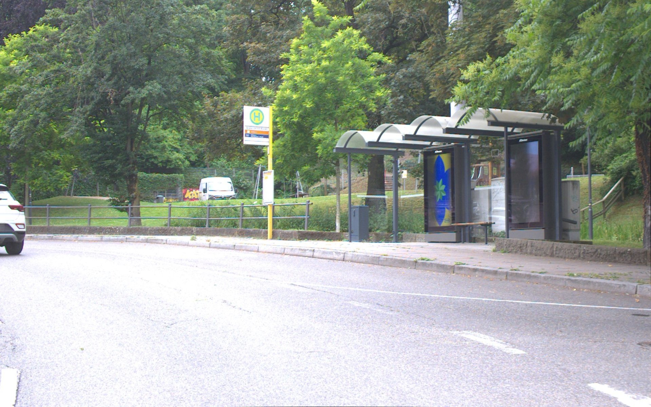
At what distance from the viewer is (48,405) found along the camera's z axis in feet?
27.2

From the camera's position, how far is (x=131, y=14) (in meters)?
38.7

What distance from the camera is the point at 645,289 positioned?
50.9 ft

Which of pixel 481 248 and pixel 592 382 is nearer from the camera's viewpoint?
pixel 592 382

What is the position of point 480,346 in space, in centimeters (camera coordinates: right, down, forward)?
(148, 136, 1087)

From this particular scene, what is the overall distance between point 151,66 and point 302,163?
5.92 meters

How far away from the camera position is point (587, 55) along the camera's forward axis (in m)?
16.5

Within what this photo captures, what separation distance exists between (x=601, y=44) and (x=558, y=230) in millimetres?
7662

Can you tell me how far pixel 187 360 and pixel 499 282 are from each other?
8549mm

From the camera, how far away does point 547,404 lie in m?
8.11

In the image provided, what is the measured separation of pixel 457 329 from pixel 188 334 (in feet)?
9.06

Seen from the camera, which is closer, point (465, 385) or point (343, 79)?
point (465, 385)

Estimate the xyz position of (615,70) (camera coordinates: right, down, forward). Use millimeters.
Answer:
(3769, -1660, 15009)

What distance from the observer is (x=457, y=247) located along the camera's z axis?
24.1m

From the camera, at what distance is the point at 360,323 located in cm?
1240

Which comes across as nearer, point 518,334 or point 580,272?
point 518,334

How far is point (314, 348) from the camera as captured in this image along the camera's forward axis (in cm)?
1092

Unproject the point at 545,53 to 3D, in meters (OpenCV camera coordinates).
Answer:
(3.25, -2.12, 17.01)

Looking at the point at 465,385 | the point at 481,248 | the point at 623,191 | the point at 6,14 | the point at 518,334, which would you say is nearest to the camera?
the point at 465,385

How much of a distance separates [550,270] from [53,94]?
78.4ft

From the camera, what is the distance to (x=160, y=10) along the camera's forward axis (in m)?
37.5

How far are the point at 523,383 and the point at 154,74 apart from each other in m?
31.4

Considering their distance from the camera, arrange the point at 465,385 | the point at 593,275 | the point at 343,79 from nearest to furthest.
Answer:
1. the point at 465,385
2. the point at 593,275
3. the point at 343,79
